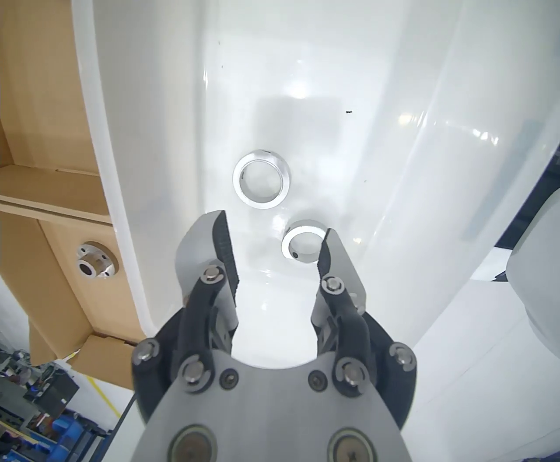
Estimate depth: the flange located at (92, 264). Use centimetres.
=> Depth: 25.0 centimetres.
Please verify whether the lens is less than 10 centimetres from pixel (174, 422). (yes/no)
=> yes
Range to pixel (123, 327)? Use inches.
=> 13.7 inches from the camera.
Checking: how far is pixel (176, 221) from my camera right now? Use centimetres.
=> Looks like 21.2 centimetres.
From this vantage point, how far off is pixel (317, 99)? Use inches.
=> I'd say 6.1 inches.
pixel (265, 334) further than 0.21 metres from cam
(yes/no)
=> yes
